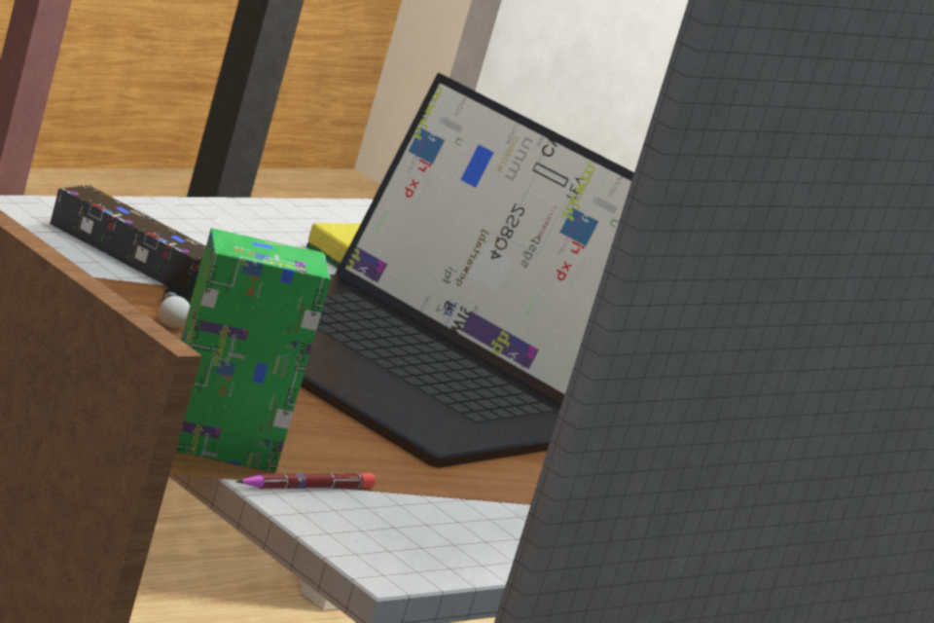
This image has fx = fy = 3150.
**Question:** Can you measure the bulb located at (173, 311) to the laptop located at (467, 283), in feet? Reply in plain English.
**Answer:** A string stretched from the bulb located at (173, 311) to the laptop located at (467, 283) would measure 1.0 ft.

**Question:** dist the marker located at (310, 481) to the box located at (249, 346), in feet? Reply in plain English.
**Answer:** distance from the marker located at (310, 481) to the box located at (249, 346) is roughly 0.4 ft

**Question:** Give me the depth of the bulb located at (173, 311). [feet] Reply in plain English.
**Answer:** The photo places the bulb located at (173, 311) at a depth of 9.2 ft.

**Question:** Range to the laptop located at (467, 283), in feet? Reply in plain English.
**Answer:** The laptop located at (467, 283) appears at a camera distance of 9.7 ft.

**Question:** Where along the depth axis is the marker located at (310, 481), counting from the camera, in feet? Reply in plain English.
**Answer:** From the lens, the marker located at (310, 481) is about 8.3 ft away.

